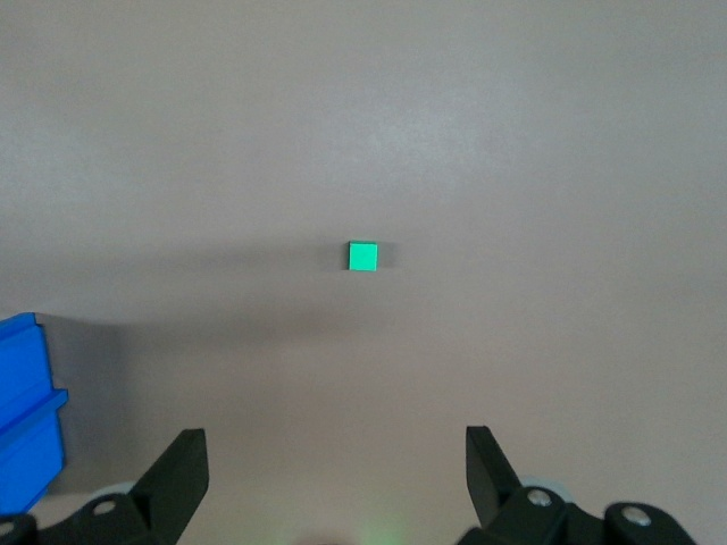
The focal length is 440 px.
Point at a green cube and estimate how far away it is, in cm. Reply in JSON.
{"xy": [361, 257], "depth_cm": 57.0}
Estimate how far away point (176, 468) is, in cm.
12.6
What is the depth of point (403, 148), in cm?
57.6
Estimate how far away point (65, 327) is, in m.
0.61
